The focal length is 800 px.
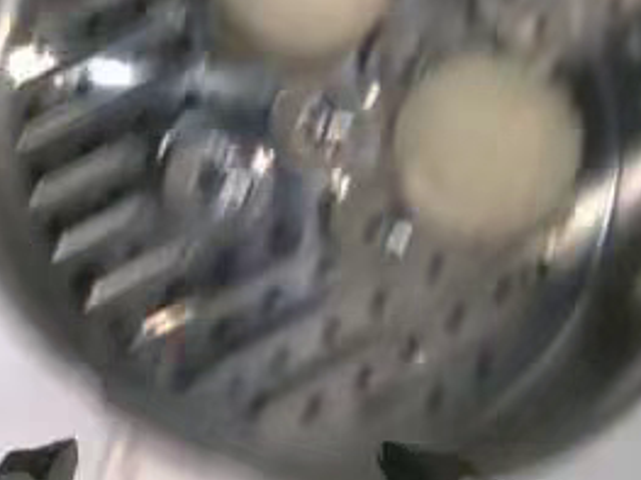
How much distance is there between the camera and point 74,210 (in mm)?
316

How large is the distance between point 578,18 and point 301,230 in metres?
0.157

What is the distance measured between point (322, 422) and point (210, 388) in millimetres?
49

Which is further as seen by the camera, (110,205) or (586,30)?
(586,30)

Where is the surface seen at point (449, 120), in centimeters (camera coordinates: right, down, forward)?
(4.9, -4.7, 32.9)

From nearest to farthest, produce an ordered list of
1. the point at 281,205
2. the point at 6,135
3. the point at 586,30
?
the point at 6,135, the point at 281,205, the point at 586,30

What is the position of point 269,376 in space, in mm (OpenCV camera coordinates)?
(-22, 56, 329)

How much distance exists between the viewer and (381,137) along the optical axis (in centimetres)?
35.8

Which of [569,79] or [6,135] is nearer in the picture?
[6,135]

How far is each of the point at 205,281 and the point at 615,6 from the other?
0.673ft

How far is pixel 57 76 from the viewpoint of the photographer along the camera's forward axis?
12.77 inches

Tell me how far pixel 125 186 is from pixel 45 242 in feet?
0.133

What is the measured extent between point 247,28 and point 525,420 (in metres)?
0.190

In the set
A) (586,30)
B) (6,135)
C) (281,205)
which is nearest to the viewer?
(6,135)

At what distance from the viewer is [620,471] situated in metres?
0.524

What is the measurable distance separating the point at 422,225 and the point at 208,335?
10.5 cm

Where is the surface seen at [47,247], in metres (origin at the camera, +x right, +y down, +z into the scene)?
(-0.110, 0.003, 0.310)

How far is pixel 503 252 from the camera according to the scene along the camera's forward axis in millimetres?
364

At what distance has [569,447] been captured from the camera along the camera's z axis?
0.903 feet

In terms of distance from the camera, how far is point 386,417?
1.115 feet

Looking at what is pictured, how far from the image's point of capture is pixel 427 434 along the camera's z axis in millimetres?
343

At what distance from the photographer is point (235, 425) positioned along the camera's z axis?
321mm
